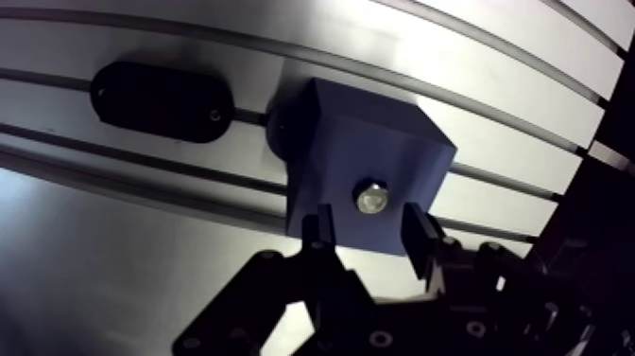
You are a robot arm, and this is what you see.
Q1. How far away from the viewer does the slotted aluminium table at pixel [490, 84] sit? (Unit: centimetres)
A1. 23.0 cm

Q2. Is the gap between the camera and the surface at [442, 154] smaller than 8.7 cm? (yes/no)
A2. no

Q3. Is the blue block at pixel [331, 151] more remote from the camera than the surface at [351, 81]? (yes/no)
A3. no

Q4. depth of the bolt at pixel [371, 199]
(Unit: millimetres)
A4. 186 mm

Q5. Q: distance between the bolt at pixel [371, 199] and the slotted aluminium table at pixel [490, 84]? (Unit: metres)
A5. 0.135 m

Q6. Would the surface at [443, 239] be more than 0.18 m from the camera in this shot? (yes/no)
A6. no

